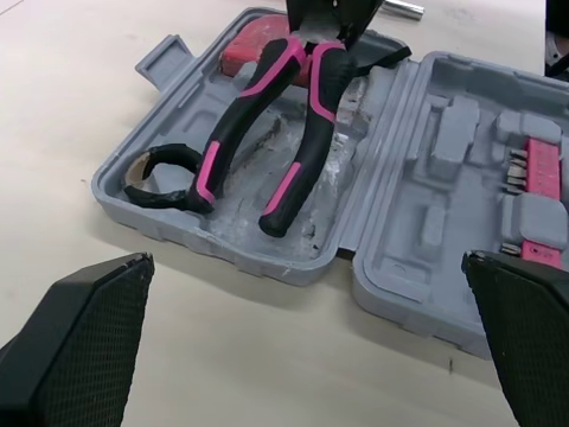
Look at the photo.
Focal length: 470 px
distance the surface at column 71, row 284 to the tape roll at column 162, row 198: 14.3 centimeters
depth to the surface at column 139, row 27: 34.9 centimeters
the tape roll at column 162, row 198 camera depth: 21.3 centimeters
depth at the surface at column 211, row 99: 27.7 centimeters
